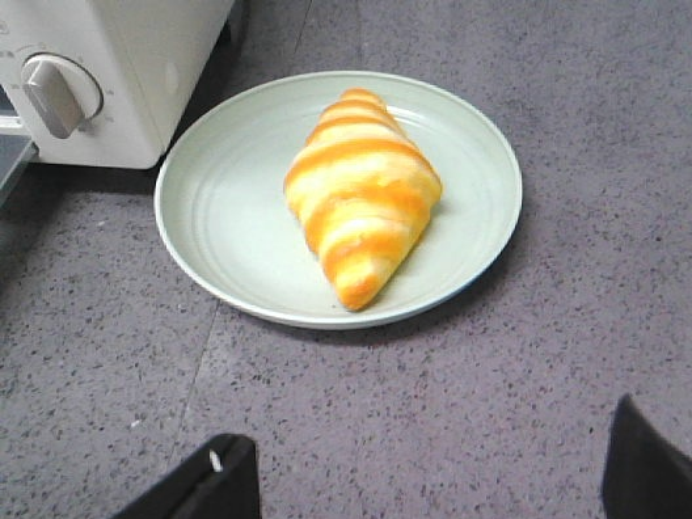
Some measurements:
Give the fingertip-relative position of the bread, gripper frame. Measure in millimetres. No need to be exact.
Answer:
left by 31; up by 9; forward by 221
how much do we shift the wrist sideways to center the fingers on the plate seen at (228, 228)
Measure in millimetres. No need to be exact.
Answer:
left by 108
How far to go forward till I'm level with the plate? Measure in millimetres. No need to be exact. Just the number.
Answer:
249
